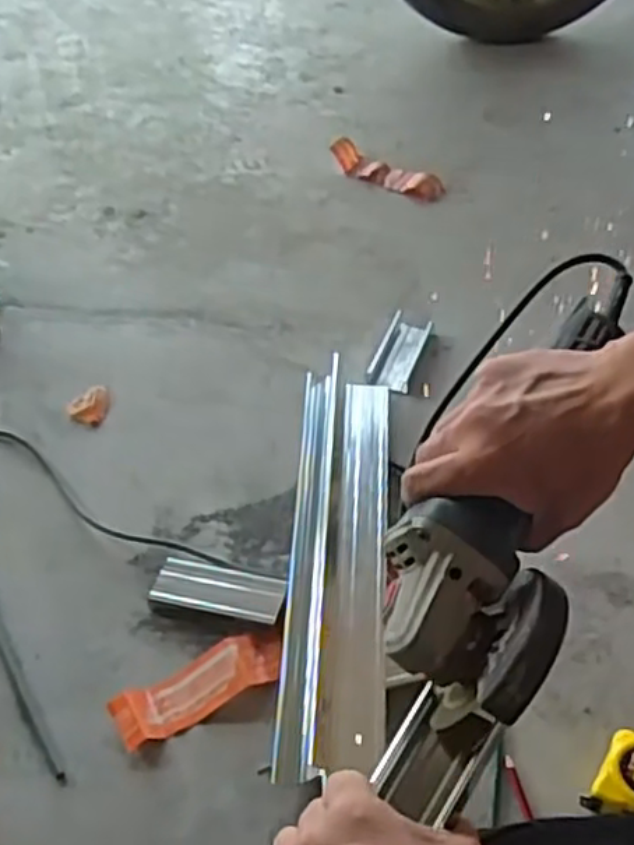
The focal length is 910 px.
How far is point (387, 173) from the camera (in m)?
1.33
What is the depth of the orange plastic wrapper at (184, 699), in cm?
80.2
